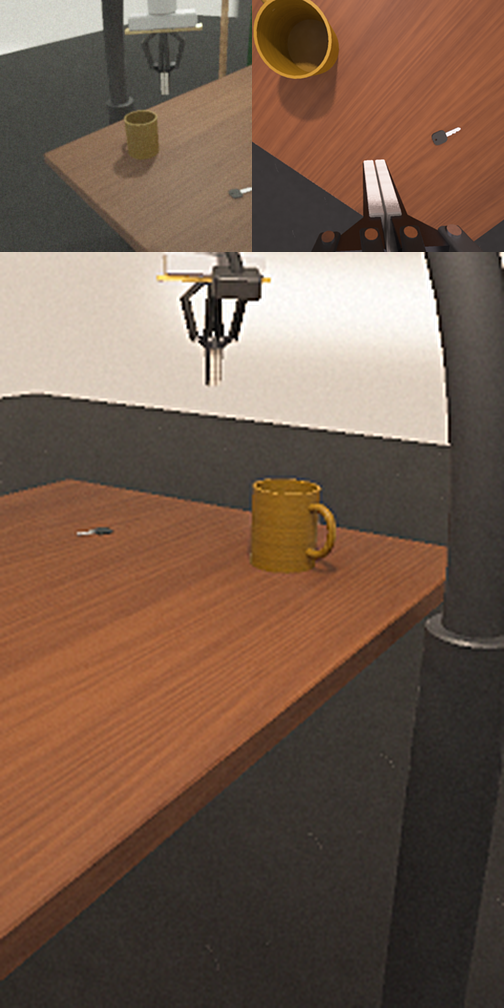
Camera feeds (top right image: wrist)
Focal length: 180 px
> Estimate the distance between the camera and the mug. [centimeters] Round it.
26 cm.
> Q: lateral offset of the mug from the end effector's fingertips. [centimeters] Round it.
10 cm left.
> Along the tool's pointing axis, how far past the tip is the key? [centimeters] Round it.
19 cm.
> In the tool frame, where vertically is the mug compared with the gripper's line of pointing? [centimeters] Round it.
10 cm up.
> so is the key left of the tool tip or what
No.
